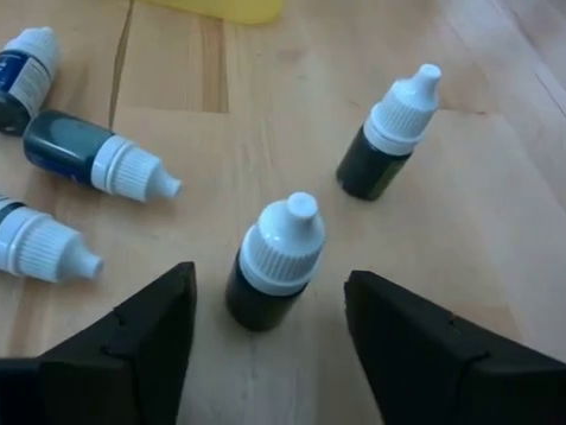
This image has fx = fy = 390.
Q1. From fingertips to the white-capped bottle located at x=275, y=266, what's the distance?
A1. 1.2 inches, roughly.

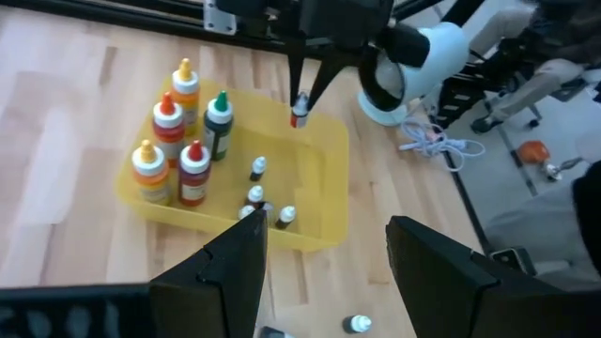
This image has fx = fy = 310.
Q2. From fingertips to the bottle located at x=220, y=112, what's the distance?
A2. 10.6 inches, roughly.

